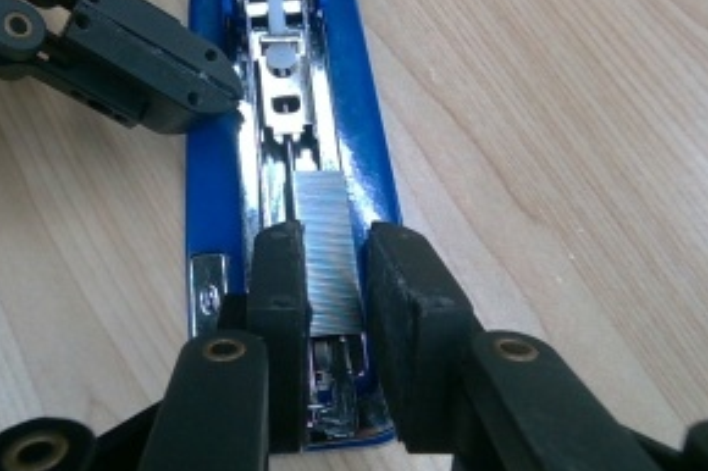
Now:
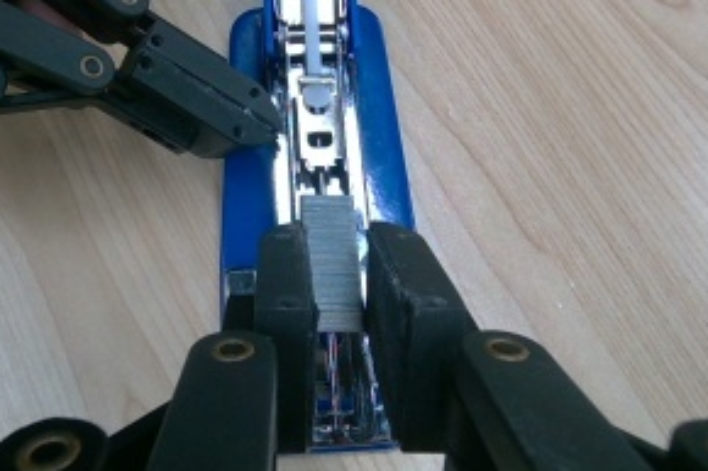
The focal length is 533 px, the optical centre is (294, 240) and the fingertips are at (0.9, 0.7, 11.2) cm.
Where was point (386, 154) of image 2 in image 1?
[363, 123]
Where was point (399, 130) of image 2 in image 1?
[376, 98]
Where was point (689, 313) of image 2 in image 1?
[700, 282]
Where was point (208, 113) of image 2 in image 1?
[158, 78]
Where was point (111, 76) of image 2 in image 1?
[42, 37]
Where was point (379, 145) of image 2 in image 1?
[355, 112]
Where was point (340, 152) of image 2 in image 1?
[309, 117]
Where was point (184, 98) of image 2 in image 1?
[129, 61]
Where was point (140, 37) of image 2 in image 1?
out of view
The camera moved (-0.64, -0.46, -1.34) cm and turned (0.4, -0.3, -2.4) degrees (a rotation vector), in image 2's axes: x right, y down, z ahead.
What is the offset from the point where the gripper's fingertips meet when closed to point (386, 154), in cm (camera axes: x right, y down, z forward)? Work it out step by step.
Same point in image 1: (363, 123)
Lens distortion: small
With the camera's turn undone = (363, 123) rotated by (-0.4, 0.3, 2.4) degrees = (370, 130)
Parallax in y = 130 - 154 = -24 px
Pixels from centre = 130 - 240 = -110 px
Depth = (focal length * move down - pixels from centre * move ahead) / parallax = (533 * (-0.46) - (-110) * (-1.34)) / (-24) = (-245.18 - 147.4) / (-24) = -392.58 / (-24) = 16.4 cm
Right of the camera = (x - centre x) * depth / focal length = (386 - 294) * 16.4 / 533 = 2.8 cm
Down from the camera = (y - centre y) * depth / focal length = (154 - 240) * 16.4 / 533 = -2.6 cm
Offset = (right, down, depth) - fingertips = (2.8, -2.6, 16.4) - (0.9, 0.7, 11.2) = (1.9, -3.3, 5.2) cm
Between the fingers? no
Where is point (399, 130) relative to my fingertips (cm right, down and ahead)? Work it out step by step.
Same point in image 1: (376, 98)
Lens distortion: small
With the camera's turn undone = (376, 98) rotated by (-0.4, 0.3, 2.4) degrees = (385, 105)
Parallax in y = 105 - 130 = -25 px
Pixels from centre = 105 - 240 = -135 px
Depth = (focal length * move down - pixels from centre * move ahead) / parallax = (533 * (-0.46) - (-135) * (-1.34)) / (-25) = (-245.18 - 180.9) / (-25) = -426.08 / (-25) = 17.0 cm
Right of the camera = (x - centre x) * depth / focal length = (399 - 294) * 17.0 / 533 = 3.3 cm
Down from the camera = (y - centre y) * depth / focal length = (130 - 240) * 17.0 / 533 = -3.5 cm
Offset = (right, down, depth) - fingertips = (3.3, -3.5, 17.0) - (0.9, 0.7, 11.2) = (2.4, -4.2, 5.8) cm
Between the fingers? no
